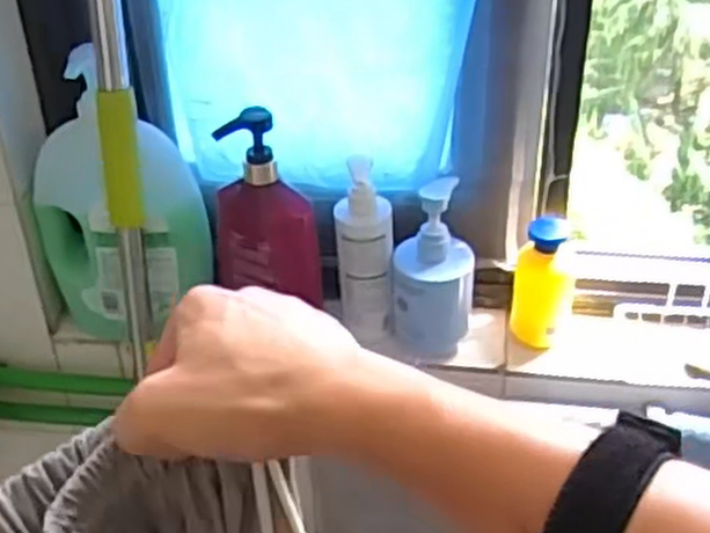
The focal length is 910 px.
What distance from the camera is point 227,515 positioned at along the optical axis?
1.284 ft

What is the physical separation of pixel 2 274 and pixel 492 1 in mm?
548

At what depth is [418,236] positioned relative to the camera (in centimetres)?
86.2

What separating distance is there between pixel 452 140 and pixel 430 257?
13.2 cm

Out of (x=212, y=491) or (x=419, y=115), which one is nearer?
(x=212, y=491)

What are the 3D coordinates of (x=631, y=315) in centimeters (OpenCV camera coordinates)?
(27.7, 4.9, 91.8)

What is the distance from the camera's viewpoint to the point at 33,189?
872mm

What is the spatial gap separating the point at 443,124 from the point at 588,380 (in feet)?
0.94

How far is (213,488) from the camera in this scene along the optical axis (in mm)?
388

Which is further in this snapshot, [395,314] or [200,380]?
[395,314]

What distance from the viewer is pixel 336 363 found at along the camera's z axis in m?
0.32

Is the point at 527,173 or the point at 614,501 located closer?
the point at 614,501

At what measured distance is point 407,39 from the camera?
33.42 inches

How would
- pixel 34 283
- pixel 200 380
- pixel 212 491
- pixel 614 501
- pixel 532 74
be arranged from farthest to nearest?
pixel 34 283 → pixel 532 74 → pixel 212 491 → pixel 200 380 → pixel 614 501

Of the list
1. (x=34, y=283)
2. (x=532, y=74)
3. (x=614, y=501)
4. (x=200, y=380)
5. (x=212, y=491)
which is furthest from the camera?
(x=34, y=283)

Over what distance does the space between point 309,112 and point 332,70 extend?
1.96 inches

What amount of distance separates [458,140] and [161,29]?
0.31 metres

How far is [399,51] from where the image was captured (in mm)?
857

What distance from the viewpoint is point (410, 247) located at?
873 millimetres

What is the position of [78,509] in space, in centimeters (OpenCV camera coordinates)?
(-11.3, 9.9, 36.9)

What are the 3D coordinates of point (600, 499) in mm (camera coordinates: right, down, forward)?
(72, 68, 269)

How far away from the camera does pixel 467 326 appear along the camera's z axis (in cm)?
89.6

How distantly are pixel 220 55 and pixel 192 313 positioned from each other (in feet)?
1.83
